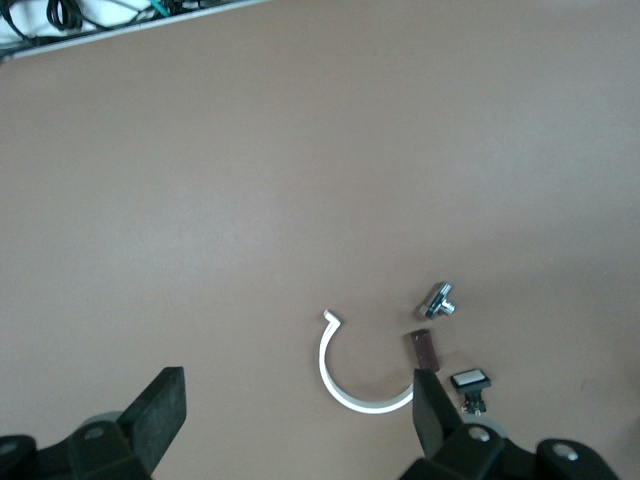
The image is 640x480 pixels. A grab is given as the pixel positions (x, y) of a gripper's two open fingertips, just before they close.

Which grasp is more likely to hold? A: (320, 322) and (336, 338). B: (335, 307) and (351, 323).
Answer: A

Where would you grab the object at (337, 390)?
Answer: [[324, 391], [340, 377]]

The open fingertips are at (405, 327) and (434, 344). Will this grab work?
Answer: No

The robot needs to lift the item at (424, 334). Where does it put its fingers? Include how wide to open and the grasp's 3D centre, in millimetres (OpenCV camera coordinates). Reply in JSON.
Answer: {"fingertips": [[407, 351], [437, 343]], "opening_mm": 47, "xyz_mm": [151, 157, 589]}

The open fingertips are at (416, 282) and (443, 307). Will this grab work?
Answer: No

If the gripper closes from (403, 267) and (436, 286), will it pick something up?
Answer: No

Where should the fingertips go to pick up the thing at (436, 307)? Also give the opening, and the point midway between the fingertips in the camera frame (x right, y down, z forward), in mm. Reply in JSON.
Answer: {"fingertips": [[425, 291], [453, 315]], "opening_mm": 57, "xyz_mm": [177, 90, 588]}

